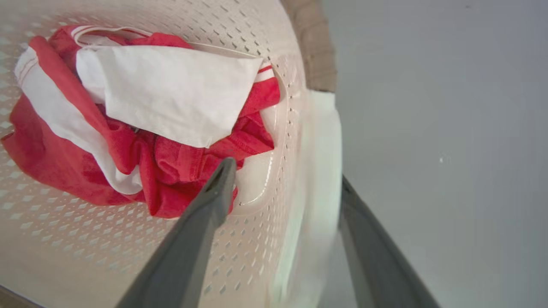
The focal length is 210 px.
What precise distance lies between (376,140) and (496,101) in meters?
0.119

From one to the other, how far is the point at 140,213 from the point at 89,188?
0.192ft

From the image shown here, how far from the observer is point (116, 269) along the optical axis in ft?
0.594

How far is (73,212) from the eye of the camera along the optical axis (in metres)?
0.212

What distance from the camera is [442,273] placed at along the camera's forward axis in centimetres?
24.9

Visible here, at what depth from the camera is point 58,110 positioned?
0.601 feet

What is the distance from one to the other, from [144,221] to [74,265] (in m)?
0.065

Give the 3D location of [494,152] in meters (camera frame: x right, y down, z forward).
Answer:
(0.231, 0.000, 0.210)

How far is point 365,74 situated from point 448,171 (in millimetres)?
137

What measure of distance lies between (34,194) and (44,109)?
9.0cm

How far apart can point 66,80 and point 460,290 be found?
481 millimetres

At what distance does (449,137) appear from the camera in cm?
21.2

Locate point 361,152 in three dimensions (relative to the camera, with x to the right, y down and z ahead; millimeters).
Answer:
(97, 0, 228)

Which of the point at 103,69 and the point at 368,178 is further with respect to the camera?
the point at 368,178

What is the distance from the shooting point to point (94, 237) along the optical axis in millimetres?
201

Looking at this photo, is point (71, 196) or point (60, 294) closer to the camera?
point (60, 294)

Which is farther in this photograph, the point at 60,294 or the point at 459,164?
the point at 459,164

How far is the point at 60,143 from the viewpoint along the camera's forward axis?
202mm

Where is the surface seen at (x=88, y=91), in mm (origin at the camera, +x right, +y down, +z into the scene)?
(-157, -52, 178)

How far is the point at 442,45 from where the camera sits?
7.67 inches

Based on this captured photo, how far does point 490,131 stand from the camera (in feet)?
0.673
